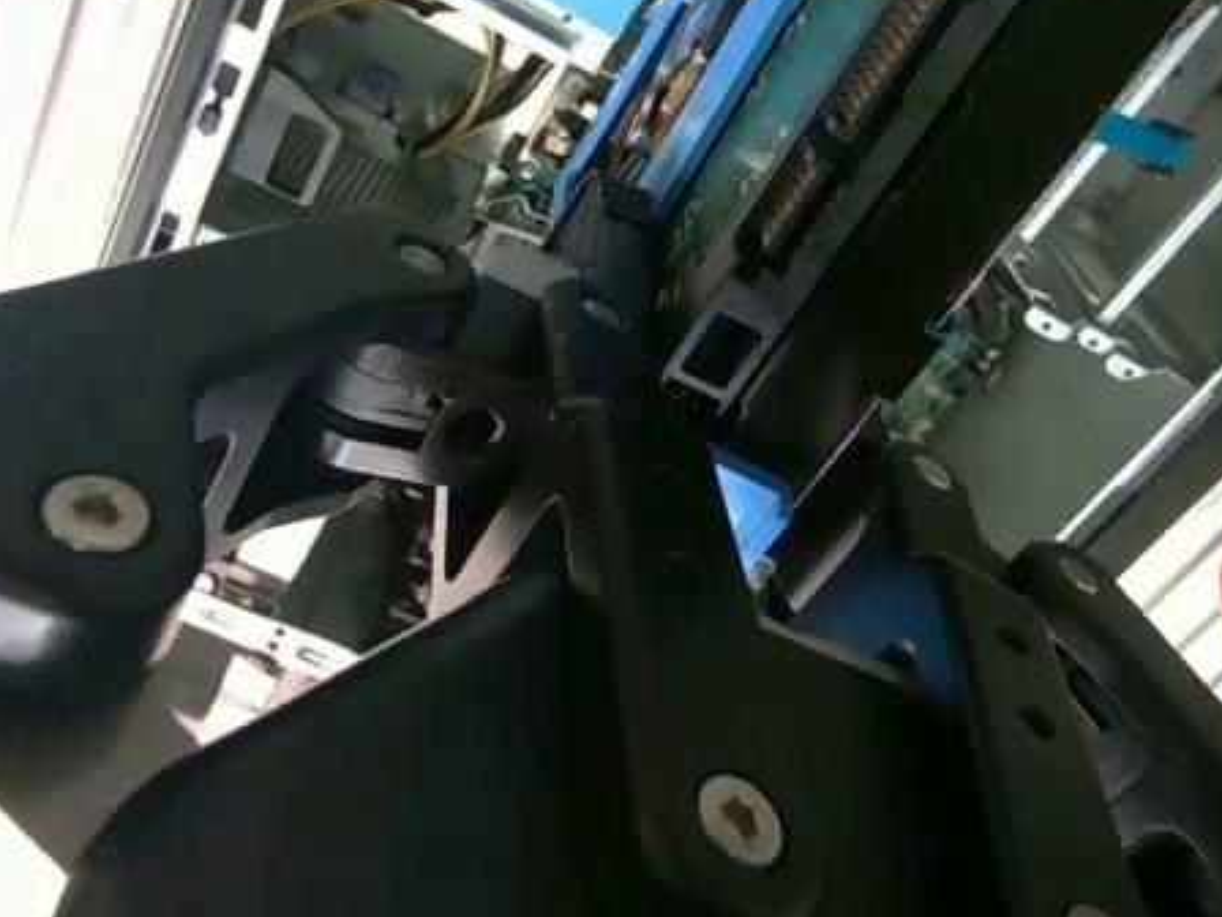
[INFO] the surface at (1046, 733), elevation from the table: 41.7 centimeters
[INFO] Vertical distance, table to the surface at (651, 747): 43.2 centimeters
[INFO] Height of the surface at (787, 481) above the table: 37.1 centimeters
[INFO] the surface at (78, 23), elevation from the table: 0.0 centimeters
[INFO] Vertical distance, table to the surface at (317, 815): 43.8 centimeters
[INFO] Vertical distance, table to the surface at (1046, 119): 37.0 centimeters
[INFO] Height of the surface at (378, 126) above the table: 1.7 centimeters
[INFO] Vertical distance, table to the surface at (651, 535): 41.2 centimeters
